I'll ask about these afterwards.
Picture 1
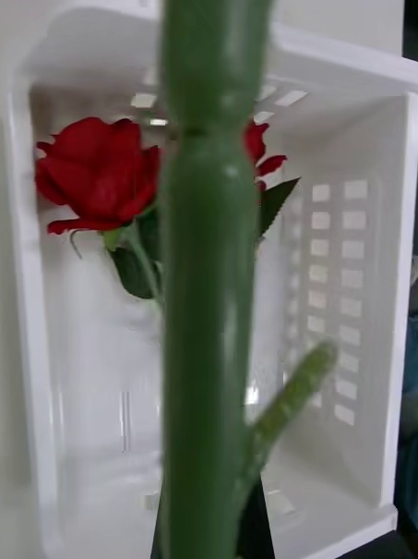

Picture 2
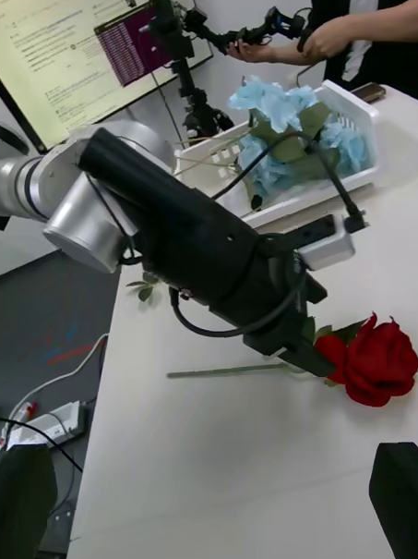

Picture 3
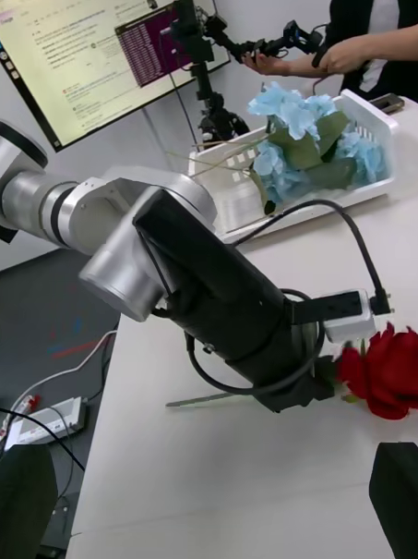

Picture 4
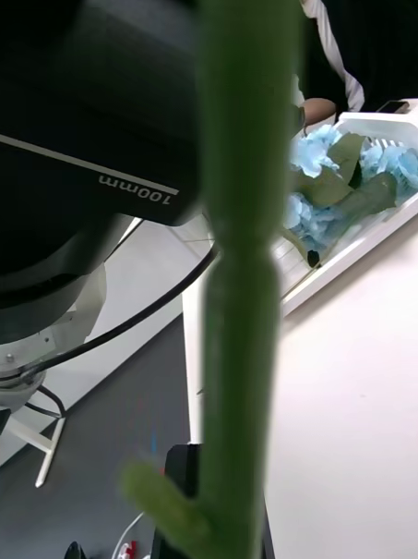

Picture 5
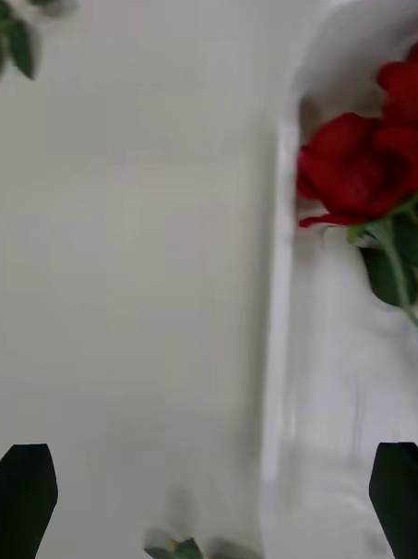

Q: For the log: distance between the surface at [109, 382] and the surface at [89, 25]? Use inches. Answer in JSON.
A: {"value_in": 13.8}
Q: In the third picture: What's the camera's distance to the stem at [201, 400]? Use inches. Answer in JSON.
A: {"value_in": 18.6}
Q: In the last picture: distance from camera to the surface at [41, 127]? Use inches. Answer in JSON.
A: {"value_in": 14.6}
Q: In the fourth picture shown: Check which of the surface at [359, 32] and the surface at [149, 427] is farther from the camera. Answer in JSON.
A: {"value": "surface at [149, 427]"}
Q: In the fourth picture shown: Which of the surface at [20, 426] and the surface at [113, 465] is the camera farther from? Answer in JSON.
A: {"value": "surface at [20, 426]"}
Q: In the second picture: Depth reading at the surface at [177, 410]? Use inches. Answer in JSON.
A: {"value_in": 18.6}
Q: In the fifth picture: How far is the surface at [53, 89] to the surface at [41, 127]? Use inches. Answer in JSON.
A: {"value_in": 1.6}
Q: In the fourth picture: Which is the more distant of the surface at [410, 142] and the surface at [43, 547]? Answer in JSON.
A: {"value": "surface at [43, 547]"}
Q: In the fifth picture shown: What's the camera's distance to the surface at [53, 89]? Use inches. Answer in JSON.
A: {"value_in": 14.3}
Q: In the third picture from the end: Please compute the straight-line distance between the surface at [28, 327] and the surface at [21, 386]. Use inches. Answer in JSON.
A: {"value_in": 19.1}
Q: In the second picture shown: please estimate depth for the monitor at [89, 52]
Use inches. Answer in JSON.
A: {"value_in": 64.7}
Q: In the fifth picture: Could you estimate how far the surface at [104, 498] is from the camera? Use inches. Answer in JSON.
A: {"value_in": 14.9}
